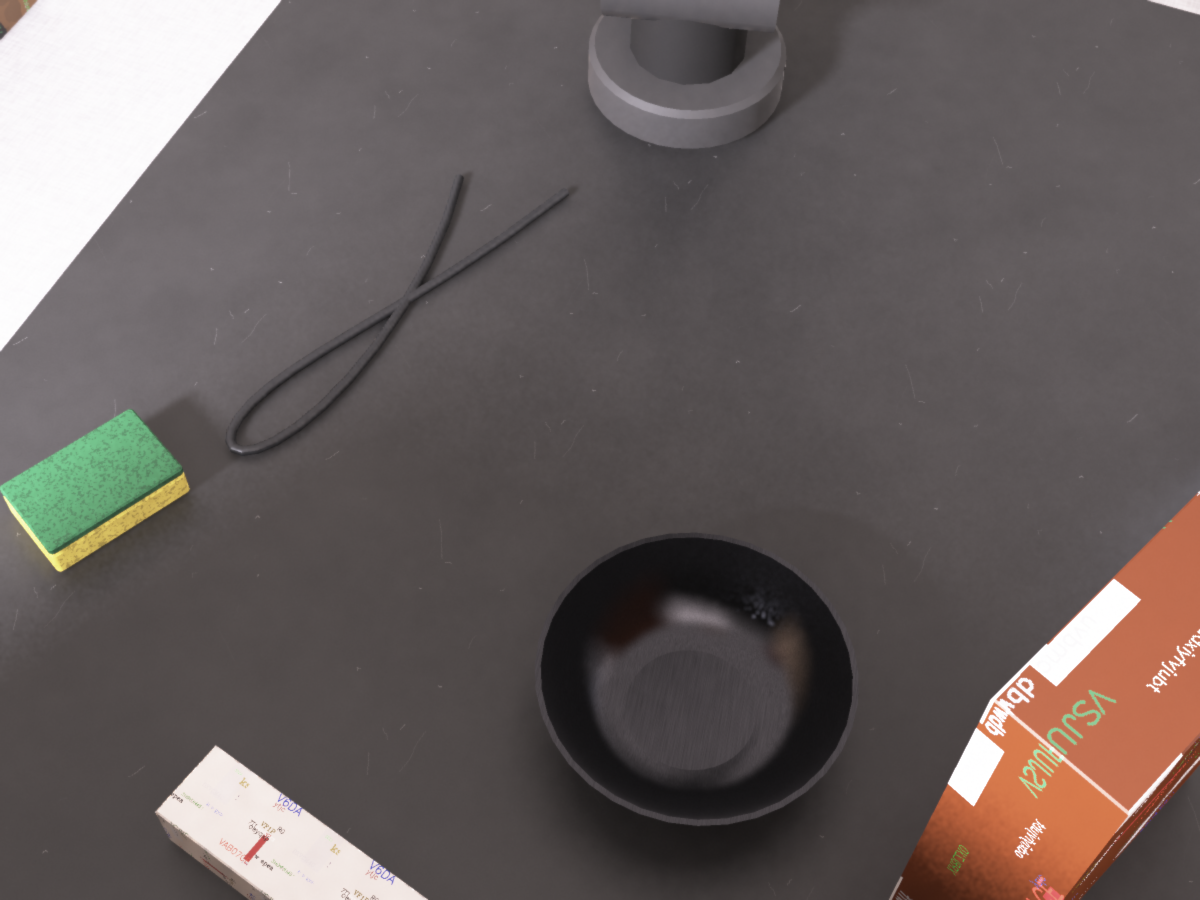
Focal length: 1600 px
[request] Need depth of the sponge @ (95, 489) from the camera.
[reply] ~89.0 centimeters
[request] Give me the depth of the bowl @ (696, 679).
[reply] ~85.5 centimeters
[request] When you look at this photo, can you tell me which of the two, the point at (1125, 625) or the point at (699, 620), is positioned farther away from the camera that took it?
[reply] the point at (699, 620)
